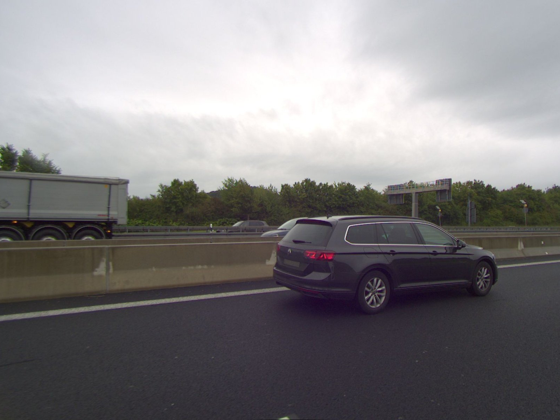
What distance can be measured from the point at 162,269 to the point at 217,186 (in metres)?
73.6

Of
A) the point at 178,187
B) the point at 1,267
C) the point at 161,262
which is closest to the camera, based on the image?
the point at 1,267

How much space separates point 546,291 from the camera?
271 inches

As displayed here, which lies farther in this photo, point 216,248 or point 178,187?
point 178,187

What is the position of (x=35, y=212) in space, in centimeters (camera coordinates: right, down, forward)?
(-915, 9, 1325)

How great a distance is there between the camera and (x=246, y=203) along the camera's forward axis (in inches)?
2142

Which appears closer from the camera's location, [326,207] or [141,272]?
[141,272]

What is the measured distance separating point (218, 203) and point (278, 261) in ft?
235

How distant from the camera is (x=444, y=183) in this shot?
55369 mm

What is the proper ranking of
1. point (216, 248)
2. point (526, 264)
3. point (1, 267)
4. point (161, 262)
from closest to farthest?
point (1, 267), point (161, 262), point (216, 248), point (526, 264)

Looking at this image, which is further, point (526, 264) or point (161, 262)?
point (526, 264)

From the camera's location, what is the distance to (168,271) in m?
6.88

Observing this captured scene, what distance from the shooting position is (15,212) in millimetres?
12928

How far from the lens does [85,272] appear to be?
6.23 meters

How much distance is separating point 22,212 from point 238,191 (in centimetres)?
4204

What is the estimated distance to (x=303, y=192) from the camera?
78341 mm

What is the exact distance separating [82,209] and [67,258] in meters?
8.90

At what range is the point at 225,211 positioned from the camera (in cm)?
7498

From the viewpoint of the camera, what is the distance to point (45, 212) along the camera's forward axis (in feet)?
43.9

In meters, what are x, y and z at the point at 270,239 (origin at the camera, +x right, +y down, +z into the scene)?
(-0.12, 0.39, 4.71)

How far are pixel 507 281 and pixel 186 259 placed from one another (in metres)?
7.14

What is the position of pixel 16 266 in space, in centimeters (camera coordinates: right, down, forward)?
(-430, 88, 578)

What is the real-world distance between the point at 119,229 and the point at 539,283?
14.5 metres
